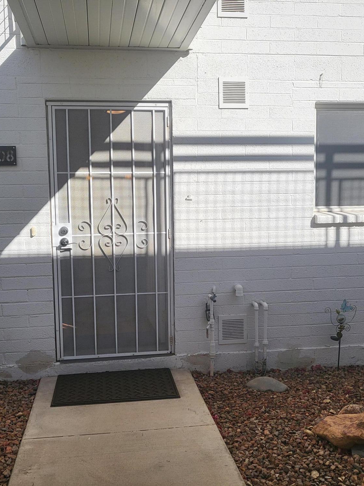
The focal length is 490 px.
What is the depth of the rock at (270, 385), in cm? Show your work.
Edge pixels: (246, 384), (287, 386)
Actual size ≈ 31.9 cm
Size in pixels = sqrt((287 - 246)^2 + (386 - 384)^2) = 41 px
Depth = focal length * actual size / size in pixels = 490 * 31.9 / 41 = 381.2 cm
